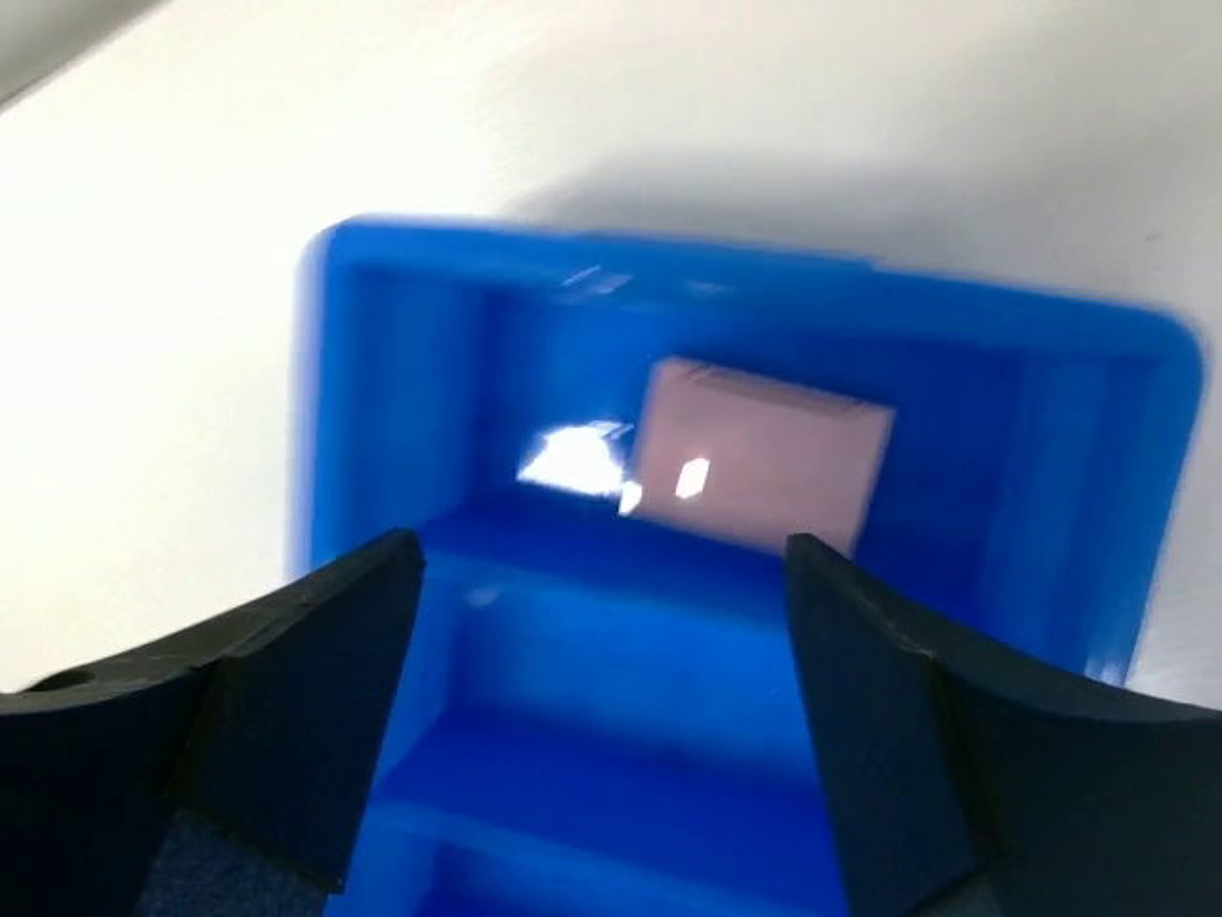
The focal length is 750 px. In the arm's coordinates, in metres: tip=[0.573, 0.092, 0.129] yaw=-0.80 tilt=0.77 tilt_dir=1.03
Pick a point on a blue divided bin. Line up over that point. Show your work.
Blue divided bin: at (596, 753)
Spot straight below the gripper: (686, 473)
Error right in the image ≈ -0.033 m
Error up in the image ≈ -0.106 m
Image right, in the arm's axes = (cos(yaw), sin(yaw)) = (cos(-0.80), sin(-0.80)) = (0.697, -0.717)
Image up, in the arm's axes = (-sin(yaw), cos(yaw)) = (0.717, 0.697)
Move = error right × image right + error up × image up = -0.033 × (0.697, -0.717) + (-0.106) × (0.717, 0.697) = (-0.099, -0.050) m
New position = tip + move = (0.573, 0.092) + (-0.099, -0.050) = (0.474, 0.042) m
Distance to move = √((-0.099)² + (-0.050)²) = 0.111 m
Already lined up (within 0.02 m)? 0.111 ≥ 0.02, so no
